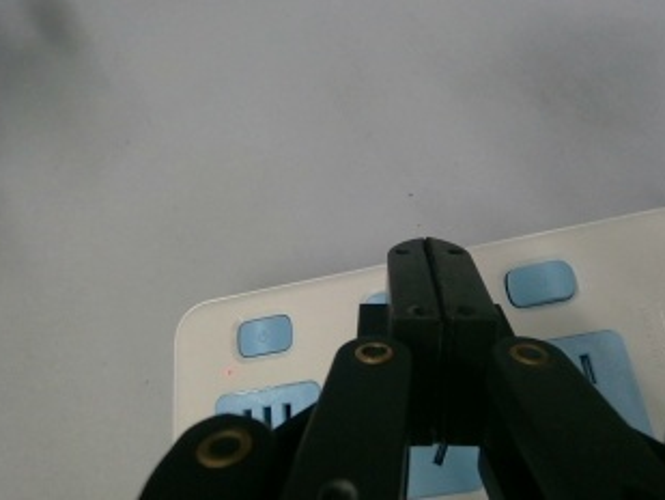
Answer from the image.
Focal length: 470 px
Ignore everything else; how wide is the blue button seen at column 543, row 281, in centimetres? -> 1.1
